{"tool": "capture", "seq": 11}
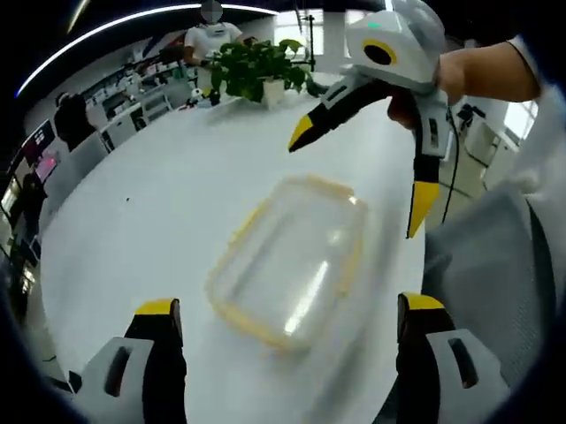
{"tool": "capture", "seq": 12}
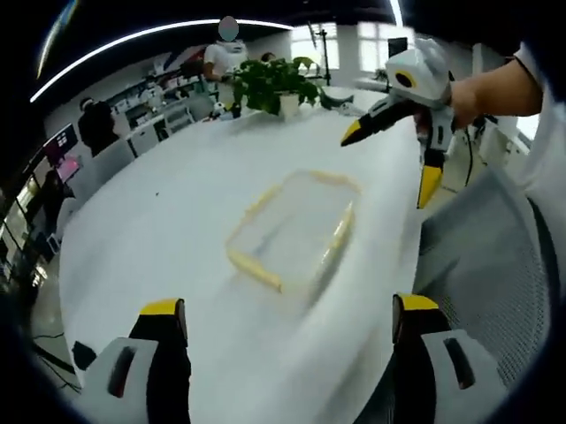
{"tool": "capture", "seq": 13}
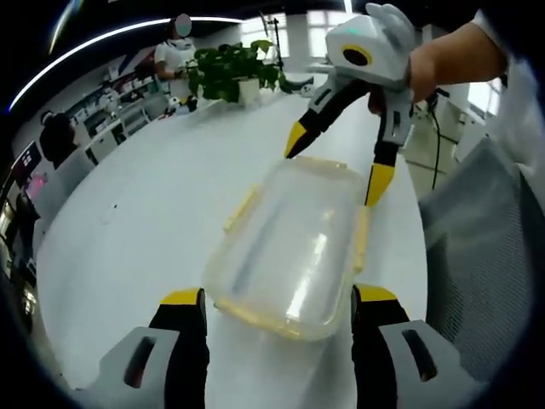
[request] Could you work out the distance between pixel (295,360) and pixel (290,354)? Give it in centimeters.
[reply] 0.8
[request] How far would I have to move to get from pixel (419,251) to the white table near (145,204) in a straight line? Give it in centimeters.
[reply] 46.7
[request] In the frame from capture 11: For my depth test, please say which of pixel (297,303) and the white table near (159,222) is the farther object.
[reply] white table near (159,222)
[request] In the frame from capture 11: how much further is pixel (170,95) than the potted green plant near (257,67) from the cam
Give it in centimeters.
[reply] 112.8
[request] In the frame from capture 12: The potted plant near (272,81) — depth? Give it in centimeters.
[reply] 55.5
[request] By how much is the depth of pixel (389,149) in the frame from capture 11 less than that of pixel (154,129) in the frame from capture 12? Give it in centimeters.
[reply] 158.8
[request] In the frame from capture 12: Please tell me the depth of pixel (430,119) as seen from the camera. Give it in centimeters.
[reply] 16.1
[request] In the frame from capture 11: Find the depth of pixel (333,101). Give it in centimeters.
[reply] 17.0
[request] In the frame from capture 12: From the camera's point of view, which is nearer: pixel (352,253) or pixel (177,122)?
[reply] pixel (352,253)
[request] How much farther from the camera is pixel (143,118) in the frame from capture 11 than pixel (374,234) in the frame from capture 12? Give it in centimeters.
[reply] 151.7
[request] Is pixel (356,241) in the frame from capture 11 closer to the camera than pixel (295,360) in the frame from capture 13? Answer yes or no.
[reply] no
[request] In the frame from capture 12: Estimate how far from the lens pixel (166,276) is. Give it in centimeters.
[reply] 24.4
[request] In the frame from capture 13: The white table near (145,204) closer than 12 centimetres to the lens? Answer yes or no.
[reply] no
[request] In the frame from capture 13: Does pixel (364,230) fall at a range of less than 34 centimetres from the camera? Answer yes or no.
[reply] yes
